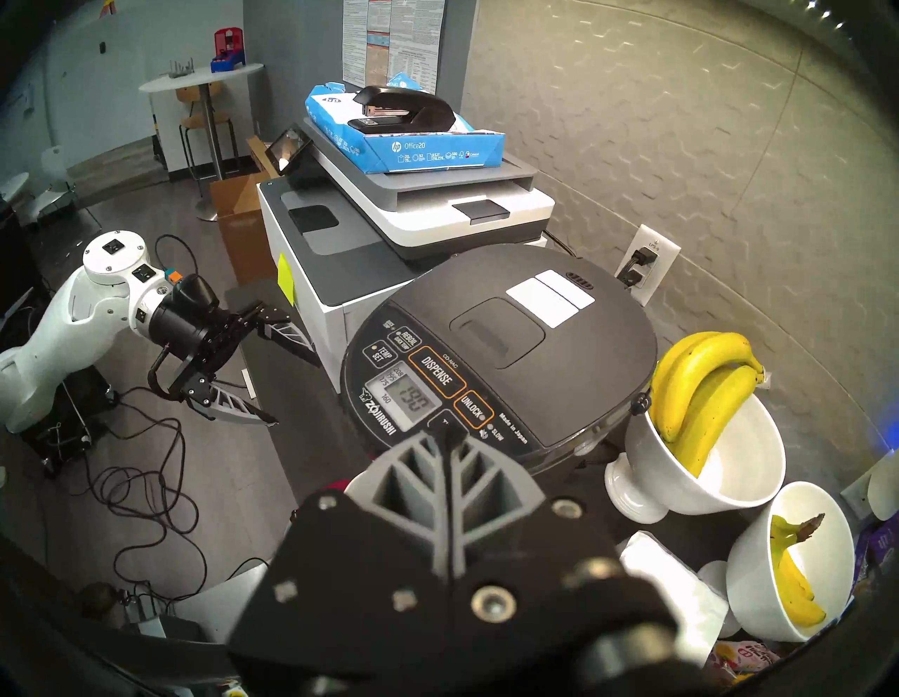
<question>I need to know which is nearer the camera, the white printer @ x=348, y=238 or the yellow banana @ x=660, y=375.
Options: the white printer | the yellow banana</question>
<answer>the yellow banana</answer>
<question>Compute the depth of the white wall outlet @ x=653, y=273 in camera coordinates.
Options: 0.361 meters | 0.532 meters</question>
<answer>0.532 meters</answer>
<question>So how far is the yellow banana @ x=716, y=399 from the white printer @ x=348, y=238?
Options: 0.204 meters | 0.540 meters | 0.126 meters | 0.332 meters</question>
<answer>0.540 meters</answer>
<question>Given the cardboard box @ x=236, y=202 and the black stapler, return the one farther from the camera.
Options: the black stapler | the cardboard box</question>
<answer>the cardboard box</answer>
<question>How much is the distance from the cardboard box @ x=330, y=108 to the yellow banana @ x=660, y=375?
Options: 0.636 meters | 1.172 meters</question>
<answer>0.636 meters</answer>
